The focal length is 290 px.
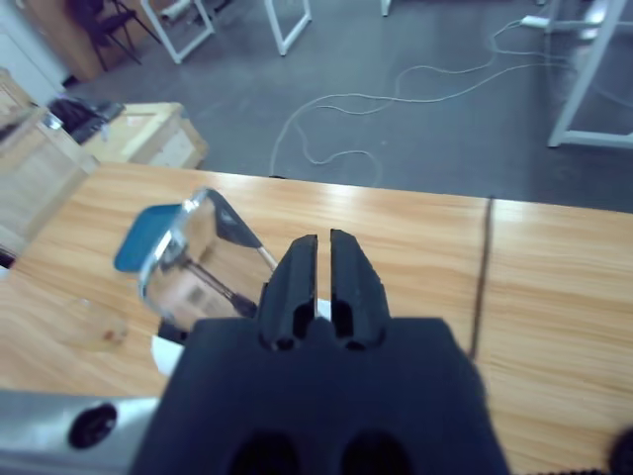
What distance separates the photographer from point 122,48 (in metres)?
3.533

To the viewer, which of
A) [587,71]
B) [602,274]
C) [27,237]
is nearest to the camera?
[602,274]

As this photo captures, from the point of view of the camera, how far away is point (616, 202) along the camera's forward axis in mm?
1238

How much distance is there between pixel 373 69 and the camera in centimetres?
222.7

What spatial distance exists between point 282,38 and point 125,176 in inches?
100.06

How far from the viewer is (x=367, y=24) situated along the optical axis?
8.726 ft

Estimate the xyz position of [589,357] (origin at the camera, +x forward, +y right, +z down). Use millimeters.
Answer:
(347, 321, 129)

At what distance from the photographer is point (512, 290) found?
0.410m

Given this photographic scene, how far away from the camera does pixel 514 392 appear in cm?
34.7

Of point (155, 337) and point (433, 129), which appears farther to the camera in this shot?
point (433, 129)

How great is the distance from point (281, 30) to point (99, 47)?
7.320ft

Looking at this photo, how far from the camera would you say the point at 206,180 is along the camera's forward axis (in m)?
0.698

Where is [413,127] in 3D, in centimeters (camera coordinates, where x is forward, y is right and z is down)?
(178.2, 54.7, -75.2)

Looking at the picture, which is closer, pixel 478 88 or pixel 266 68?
pixel 478 88

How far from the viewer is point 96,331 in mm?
514

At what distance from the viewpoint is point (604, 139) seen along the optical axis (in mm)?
1349

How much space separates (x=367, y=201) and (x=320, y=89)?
2.040m

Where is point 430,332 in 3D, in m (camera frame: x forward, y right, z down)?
(0.059, 0.021, 0.016)

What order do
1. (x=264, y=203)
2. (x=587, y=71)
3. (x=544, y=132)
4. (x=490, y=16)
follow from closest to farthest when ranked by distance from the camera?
1. (x=264, y=203)
2. (x=587, y=71)
3. (x=544, y=132)
4. (x=490, y=16)

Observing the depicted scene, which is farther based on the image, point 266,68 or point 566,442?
point 266,68

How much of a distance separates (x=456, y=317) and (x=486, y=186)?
1263mm

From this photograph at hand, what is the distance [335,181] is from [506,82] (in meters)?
1.268

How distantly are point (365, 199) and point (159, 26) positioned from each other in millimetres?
3593
